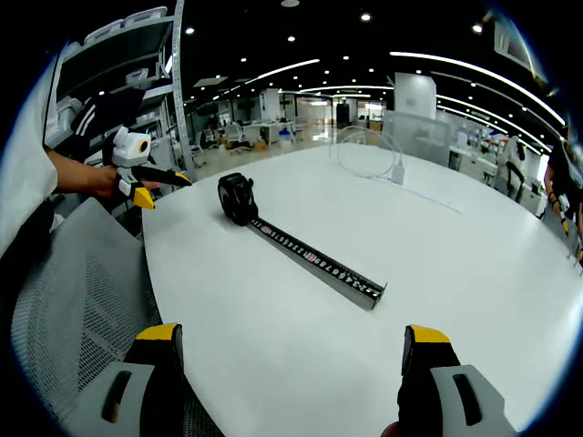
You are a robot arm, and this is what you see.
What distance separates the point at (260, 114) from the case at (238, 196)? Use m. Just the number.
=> 5.88
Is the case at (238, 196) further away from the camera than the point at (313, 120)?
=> No
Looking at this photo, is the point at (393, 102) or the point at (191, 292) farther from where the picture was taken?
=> point at (393, 102)
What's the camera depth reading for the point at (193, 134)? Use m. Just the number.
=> 4.42
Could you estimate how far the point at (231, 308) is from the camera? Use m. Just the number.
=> 0.19
